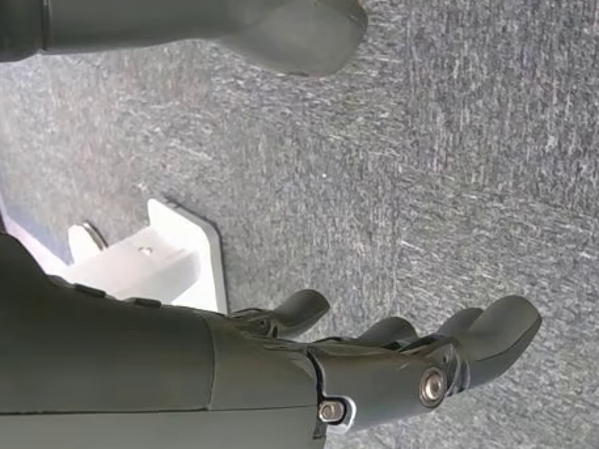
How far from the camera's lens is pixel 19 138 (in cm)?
244.0

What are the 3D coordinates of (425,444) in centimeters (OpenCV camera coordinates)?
(23.0, 40.5, 99.1)

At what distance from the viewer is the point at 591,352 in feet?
2.223

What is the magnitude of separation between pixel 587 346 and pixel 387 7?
1.738 ft

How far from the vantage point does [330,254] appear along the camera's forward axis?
3.466 feet

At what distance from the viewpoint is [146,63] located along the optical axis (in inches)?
54.73

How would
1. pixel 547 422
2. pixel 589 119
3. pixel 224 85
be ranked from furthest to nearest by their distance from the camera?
pixel 224 85 → pixel 547 422 → pixel 589 119

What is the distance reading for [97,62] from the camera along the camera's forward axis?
1.604m

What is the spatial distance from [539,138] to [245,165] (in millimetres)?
667

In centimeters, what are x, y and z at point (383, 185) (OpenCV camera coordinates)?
(13.5, -6.2, 89.4)

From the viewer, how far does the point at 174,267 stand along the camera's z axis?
139.4cm

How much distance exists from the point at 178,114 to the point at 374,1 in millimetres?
669

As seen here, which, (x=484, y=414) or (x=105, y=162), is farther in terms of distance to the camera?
(x=105, y=162)

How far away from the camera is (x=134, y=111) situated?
1526 millimetres

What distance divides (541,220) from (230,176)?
28.97 inches

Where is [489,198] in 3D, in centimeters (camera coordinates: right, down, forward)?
(25.7, -3.6, 74.0)

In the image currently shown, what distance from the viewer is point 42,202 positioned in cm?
249.1

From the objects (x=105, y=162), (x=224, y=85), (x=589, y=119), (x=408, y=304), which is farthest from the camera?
(x=105, y=162)

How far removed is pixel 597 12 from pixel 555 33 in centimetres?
5.0

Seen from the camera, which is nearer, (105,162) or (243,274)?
(243,274)

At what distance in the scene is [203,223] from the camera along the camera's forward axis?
1.395 metres

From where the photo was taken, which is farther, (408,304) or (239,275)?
(239,275)

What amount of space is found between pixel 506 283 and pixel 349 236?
320 mm
